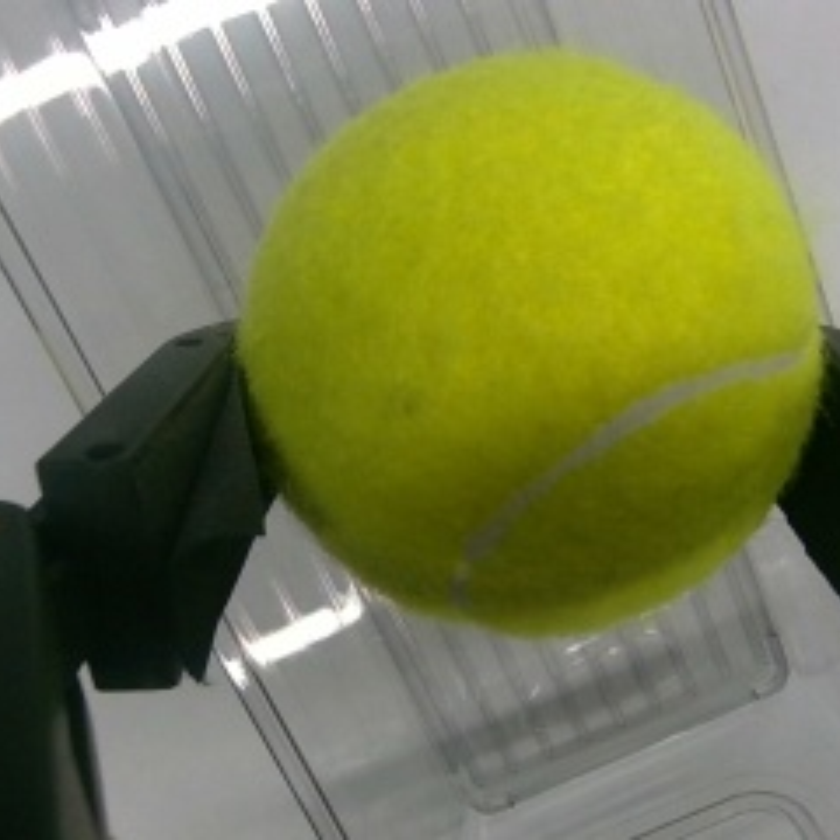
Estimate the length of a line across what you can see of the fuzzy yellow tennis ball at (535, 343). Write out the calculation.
Physical size ~ 5.4 cm
Edges: (449, 71), (622, 618)
Size in the image = sqrt((622 - 449)**2 + (618 - 71)**2) = 574 px
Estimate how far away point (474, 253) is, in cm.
5.9
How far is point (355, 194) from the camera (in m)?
0.065
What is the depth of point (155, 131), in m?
0.163
